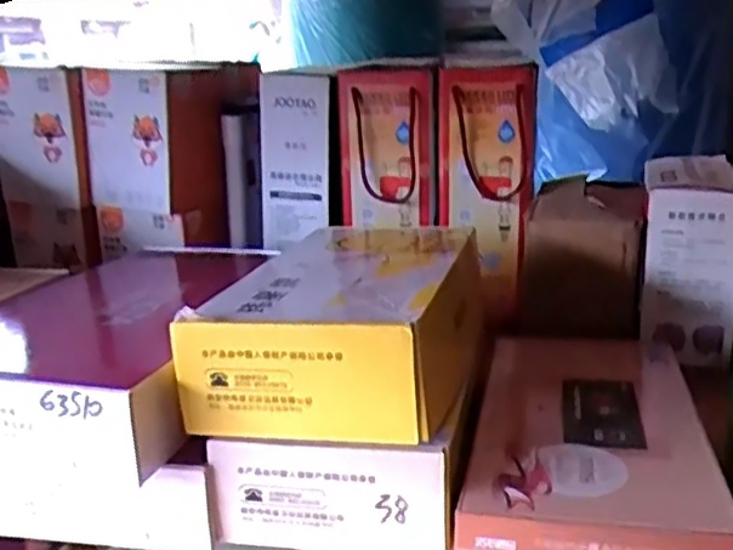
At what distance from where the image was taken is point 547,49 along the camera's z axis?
1.974 m

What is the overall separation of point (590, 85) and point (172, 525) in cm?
156.7

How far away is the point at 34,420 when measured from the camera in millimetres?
533

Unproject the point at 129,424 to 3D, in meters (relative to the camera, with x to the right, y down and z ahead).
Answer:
(-0.156, 0.099, 0.524)

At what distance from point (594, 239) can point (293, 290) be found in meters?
0.393

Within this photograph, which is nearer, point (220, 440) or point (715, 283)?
point (220, 440)

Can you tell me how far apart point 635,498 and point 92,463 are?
367mm

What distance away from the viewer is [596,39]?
1.868 metres

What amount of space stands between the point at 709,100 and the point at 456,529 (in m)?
1.696

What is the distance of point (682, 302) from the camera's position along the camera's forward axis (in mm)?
841

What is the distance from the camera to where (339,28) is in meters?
1.874

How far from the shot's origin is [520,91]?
88.0 cm

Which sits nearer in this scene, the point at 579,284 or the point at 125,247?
the point at 579,284

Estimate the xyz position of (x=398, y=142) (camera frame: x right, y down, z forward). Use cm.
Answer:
(3.8, -15.7, 92.2)

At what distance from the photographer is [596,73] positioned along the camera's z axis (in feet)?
5.984

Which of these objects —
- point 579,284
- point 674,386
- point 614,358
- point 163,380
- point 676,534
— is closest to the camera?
point 676,534

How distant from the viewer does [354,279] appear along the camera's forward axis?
63.9 centimetres

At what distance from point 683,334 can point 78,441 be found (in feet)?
2.076

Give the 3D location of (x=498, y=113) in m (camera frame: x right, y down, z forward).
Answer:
(0.157, -0.192, 0.921)

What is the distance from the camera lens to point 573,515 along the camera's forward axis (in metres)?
0.503

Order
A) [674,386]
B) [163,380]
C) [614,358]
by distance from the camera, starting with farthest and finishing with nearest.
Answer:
[614,358]
[674,386]
[163,380]

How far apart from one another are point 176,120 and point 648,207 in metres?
0.511

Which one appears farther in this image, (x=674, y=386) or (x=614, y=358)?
(x=614, y=358)
